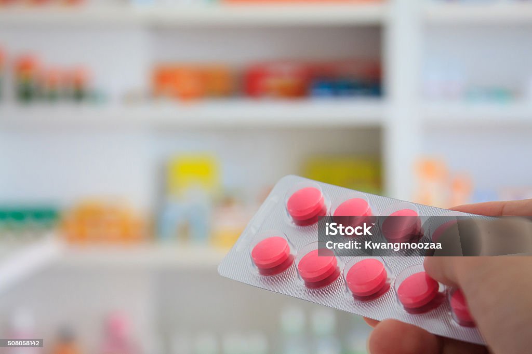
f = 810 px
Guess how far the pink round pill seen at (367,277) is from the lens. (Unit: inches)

9.9 in

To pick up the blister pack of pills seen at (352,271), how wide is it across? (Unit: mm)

37 mm

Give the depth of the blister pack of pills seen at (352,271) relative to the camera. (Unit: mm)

254 mm

